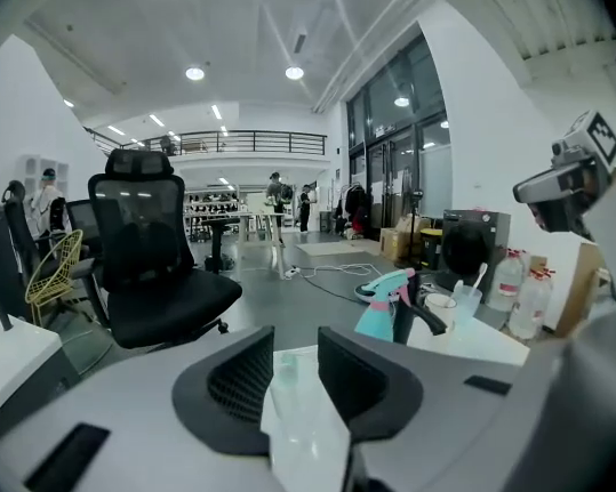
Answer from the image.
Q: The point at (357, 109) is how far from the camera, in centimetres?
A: It's roughly 450.6 cm from the lens.
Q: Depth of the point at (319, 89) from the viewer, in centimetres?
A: Close to 463.5 cm.
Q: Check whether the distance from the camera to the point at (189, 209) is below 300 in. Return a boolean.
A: true
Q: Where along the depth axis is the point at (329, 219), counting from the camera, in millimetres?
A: I'd estimate 5660 mm.
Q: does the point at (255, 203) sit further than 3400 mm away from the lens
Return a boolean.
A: false
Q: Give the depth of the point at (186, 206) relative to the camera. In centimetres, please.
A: 497.9 cm, roughly.
